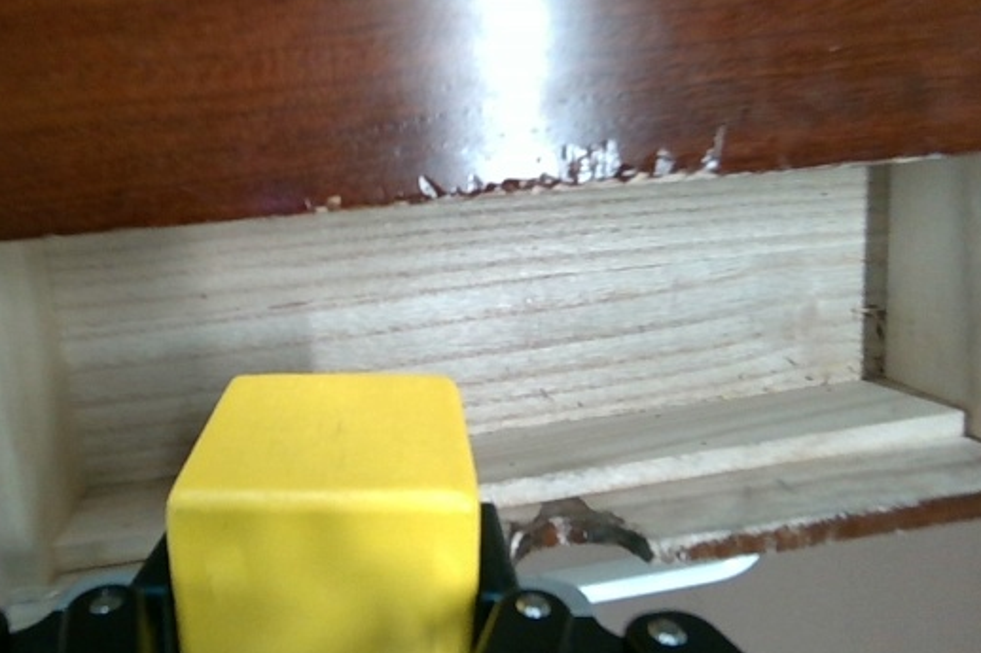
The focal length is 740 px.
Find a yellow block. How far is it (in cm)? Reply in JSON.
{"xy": [322, 510], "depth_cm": 11.5}
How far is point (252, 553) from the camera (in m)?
0.117
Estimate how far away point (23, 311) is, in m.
0.219
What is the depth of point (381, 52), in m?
0.161
